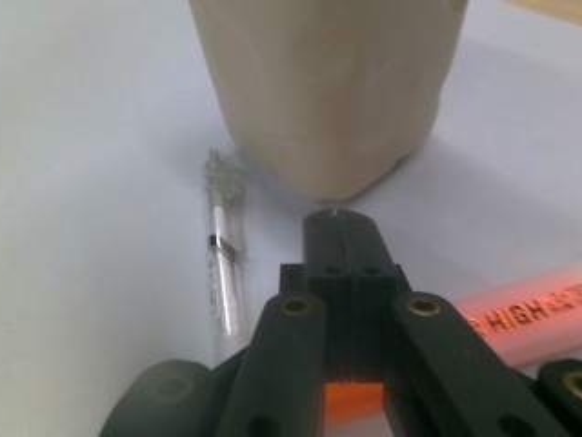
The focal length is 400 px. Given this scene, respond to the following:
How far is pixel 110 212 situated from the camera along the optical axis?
0.604ft

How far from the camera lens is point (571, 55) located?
0.729 ft

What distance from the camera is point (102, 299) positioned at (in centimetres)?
15.7

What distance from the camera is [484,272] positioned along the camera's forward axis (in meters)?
0.148

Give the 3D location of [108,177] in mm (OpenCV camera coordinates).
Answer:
(-90, -20, 198)

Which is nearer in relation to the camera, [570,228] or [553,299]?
[553,299]

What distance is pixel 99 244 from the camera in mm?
173

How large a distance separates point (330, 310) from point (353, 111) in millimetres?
75

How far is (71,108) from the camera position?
235mm

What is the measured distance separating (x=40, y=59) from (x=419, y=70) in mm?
262

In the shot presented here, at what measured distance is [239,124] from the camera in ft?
0.571

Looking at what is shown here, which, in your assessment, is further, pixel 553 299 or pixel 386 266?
pixel 553 299

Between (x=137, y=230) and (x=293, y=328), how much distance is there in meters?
0.132

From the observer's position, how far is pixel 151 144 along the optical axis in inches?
8.21

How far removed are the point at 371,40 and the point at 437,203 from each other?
85 mm

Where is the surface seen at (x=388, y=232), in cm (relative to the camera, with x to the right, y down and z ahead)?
(4.0, 0.6, 16.3)

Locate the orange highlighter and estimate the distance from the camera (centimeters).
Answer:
(551, 315), 12.2 centimeters

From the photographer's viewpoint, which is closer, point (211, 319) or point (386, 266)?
point (386, 266)
